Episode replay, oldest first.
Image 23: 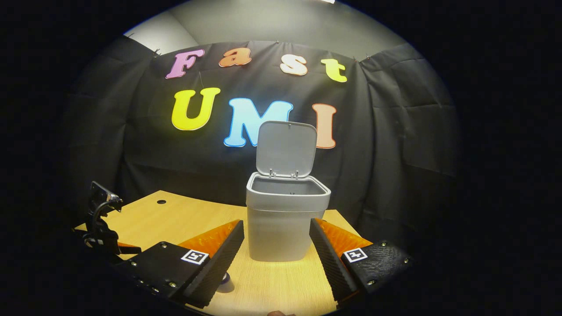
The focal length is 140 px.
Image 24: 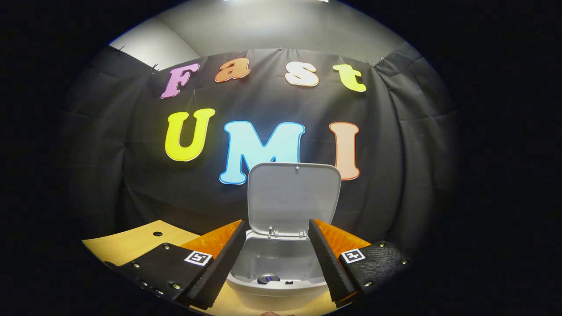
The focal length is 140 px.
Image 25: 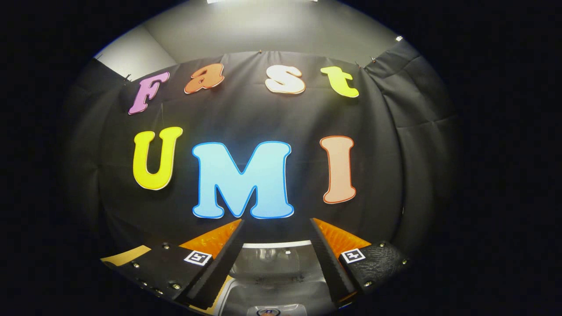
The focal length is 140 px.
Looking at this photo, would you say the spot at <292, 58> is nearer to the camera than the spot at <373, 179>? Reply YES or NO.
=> NO
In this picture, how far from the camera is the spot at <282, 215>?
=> approximately 44.4 cm
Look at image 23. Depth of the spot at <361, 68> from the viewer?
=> approximately 75.7 cm
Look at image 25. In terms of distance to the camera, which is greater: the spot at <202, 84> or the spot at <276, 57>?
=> the spot at <276, 57>
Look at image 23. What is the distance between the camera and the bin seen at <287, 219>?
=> approximately 29.1 cm
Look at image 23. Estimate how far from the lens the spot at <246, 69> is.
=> approximately 68.9 cm
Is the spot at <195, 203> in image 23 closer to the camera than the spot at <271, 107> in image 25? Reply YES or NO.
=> NO
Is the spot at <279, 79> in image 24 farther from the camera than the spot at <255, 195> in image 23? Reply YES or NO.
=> YES
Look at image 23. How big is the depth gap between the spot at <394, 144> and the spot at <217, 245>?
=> approximately 54.1 cm
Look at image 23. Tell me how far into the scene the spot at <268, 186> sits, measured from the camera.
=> approximately 45.6 cm
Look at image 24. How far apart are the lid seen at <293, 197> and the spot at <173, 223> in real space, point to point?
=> approximately 73.3 cm
